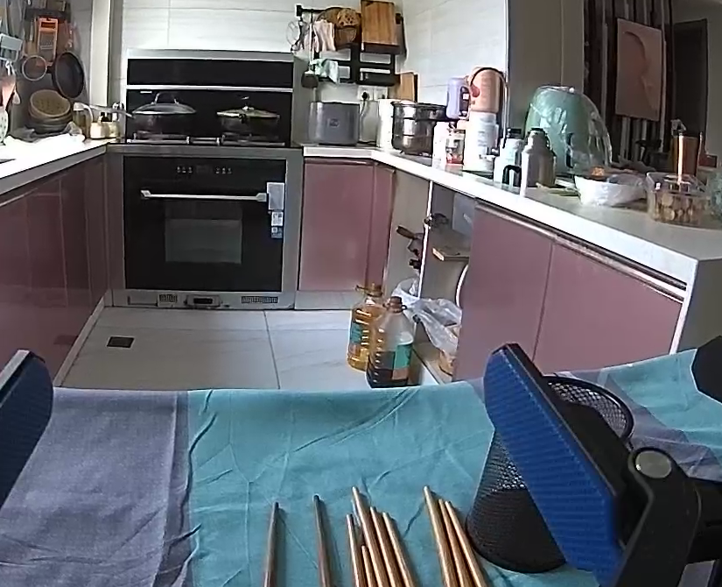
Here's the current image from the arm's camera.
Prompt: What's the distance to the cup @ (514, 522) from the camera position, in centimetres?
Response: 29.5 cm.

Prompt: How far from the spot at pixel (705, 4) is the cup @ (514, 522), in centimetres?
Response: 510.7 cm.

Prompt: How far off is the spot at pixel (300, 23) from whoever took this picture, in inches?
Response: 104.9 in.

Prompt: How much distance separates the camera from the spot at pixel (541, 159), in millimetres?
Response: 1447 mm.

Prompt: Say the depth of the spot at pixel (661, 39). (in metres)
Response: 3.315 m.

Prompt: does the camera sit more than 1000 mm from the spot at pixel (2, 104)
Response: Yes.

